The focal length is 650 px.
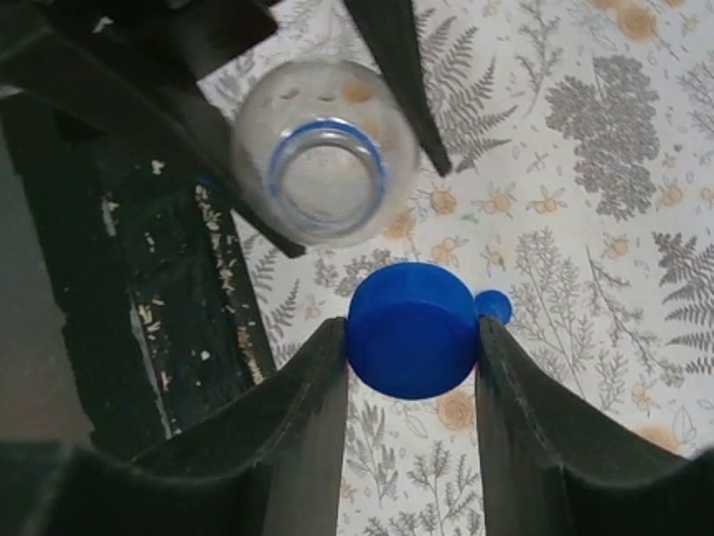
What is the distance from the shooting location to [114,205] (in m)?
0.512

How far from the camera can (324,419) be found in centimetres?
8.9

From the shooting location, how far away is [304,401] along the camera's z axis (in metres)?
0.096

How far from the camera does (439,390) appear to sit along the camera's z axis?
5.75 inches

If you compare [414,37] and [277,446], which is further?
[414,37]

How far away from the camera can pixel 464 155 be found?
48.9cm

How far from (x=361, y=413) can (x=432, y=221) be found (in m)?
0.149

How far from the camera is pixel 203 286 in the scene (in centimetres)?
50.2

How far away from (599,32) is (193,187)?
34.1 centimetres

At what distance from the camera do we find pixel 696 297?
1.501ft

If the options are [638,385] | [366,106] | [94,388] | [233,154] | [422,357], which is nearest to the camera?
[422,357]

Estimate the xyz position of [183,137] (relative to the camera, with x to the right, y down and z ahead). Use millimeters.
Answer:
(-53, -40, 203)

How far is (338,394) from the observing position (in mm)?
99

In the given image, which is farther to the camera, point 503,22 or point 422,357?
point 503,22

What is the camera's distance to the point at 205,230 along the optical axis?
510 millimetres

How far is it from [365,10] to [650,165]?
0.362m

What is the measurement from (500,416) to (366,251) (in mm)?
400

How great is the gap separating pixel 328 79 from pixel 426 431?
32.6cm

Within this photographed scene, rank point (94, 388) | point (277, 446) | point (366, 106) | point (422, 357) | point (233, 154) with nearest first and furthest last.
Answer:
1. point (277, 446)
2. point (422, 357)
3. point (366, 106)
4. point (233, 154)
5. point (94, 388)

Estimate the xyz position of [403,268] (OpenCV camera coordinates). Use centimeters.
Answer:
(1.0, 0.0, 14.2)

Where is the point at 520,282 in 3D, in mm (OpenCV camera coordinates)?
(121, 11, 472)

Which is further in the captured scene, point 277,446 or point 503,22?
point 503,22
